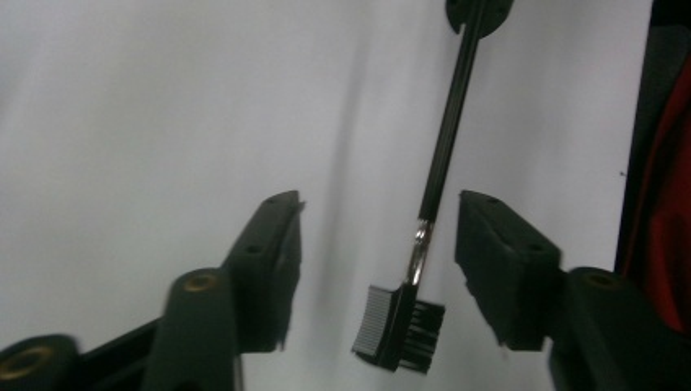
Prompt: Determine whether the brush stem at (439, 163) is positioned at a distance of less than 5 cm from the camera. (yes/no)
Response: No

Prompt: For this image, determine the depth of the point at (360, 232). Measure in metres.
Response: 0.163 m, roughly.

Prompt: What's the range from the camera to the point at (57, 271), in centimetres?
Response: 15.2 cm or so.

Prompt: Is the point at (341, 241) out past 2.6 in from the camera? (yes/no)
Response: Yes

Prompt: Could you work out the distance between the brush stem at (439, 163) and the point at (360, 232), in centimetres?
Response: Somewhere around 6.0 cm.

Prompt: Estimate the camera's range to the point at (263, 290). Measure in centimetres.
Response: The camera is 7.0 cm from the point at (263, 290).

